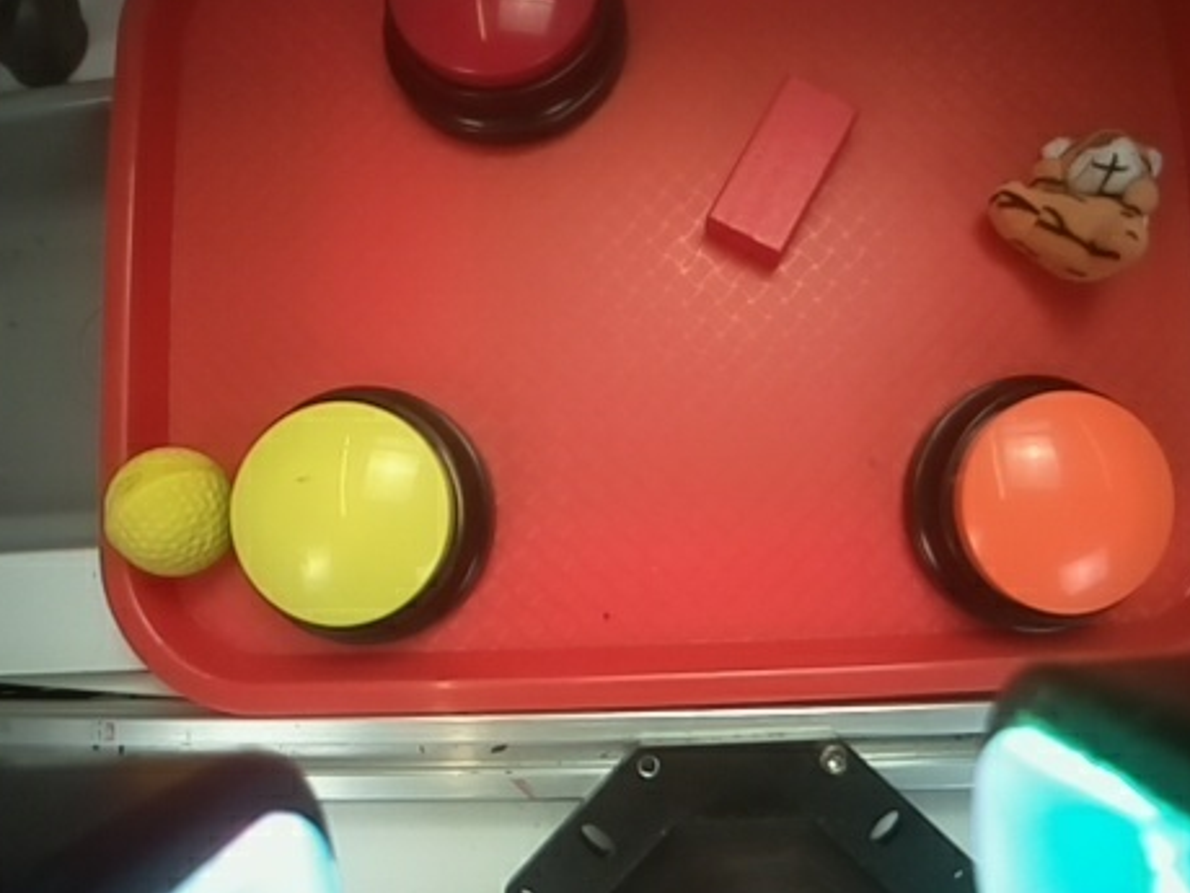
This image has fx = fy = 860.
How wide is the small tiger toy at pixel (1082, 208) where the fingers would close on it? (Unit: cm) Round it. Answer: 5 centimeters wide.
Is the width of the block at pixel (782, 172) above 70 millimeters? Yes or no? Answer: No.
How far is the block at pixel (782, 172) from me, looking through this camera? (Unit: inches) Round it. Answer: Looks like 11 inches.
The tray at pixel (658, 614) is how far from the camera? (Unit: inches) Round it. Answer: Around 11 inches.
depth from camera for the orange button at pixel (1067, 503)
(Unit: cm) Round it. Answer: Looks like 26 centimeters.
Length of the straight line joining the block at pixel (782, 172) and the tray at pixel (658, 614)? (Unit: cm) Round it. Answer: I get 15 centimeters.
